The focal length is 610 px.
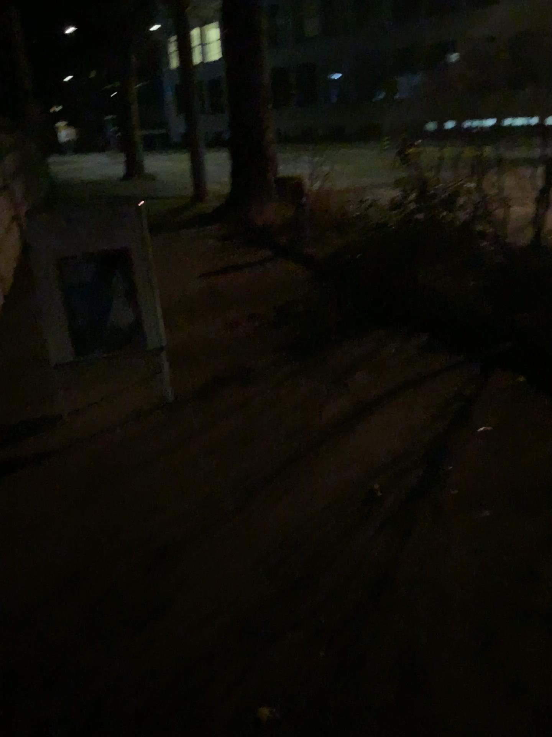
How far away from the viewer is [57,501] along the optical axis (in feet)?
8.88

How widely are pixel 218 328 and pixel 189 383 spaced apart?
3.65 feet

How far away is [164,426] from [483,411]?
1733 millimetres

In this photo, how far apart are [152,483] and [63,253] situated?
147cm

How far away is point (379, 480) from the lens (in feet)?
8.73

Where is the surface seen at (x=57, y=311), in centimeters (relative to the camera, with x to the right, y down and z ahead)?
(-122, -28, 342)

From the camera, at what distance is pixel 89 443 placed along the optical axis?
3240mm

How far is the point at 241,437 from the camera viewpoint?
316cm

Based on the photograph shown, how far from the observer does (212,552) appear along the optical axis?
7.46 feet

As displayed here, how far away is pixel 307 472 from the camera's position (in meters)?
2.78

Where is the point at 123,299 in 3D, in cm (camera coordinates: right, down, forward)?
(-88, -35, 353)

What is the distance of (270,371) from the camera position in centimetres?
406

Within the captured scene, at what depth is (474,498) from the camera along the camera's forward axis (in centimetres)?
247

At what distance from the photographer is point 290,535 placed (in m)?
2.34

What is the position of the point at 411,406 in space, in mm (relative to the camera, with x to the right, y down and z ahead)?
(756, 252, 3373)
